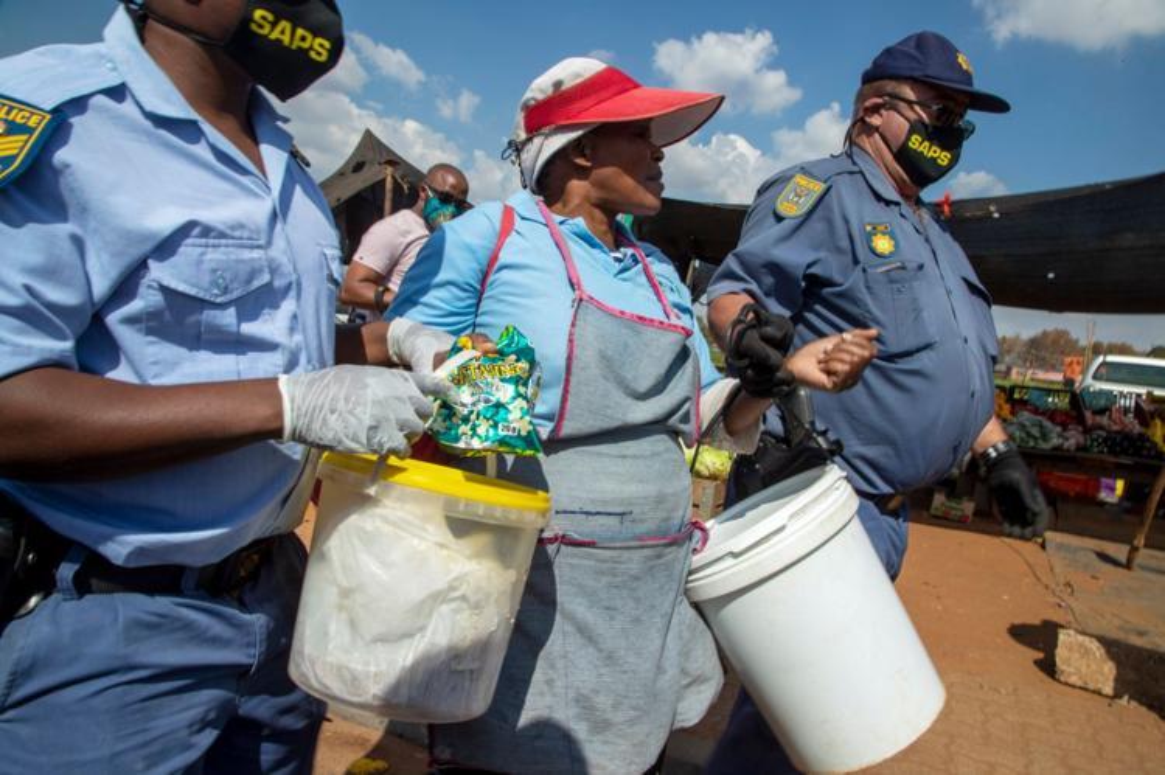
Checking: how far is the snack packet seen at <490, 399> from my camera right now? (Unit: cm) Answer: 82.4 centimeters
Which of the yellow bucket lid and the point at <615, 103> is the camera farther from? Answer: the point at <615, 103>
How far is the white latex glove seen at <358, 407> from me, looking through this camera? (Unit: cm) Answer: 74.8 centimeters
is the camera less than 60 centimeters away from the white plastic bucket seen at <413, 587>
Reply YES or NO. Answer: NO
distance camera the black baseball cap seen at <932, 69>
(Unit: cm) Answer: 150.2 centimeters
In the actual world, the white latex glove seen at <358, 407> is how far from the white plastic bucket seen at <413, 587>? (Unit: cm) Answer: 16.9 centimeters
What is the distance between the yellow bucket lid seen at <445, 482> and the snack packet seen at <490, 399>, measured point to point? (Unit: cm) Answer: 9.3 centimeters
